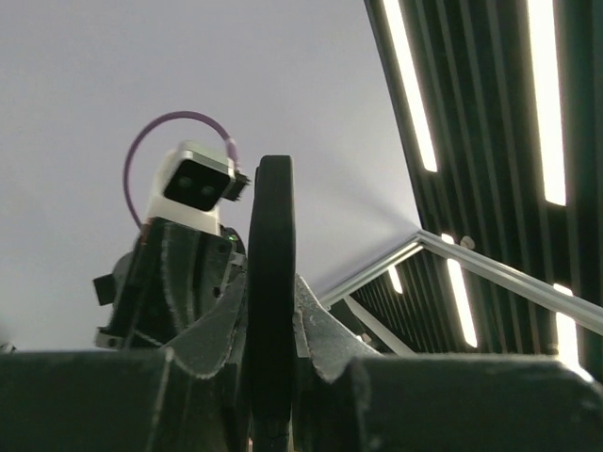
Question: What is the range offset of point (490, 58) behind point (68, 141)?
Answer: 1.45 m.

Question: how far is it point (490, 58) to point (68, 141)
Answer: 2.13 m.

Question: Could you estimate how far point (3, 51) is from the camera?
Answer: 0.62 m.

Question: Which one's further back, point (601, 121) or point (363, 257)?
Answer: Point (601, 121).

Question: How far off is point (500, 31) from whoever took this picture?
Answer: 1.96 m.

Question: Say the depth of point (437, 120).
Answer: 2.69 m.

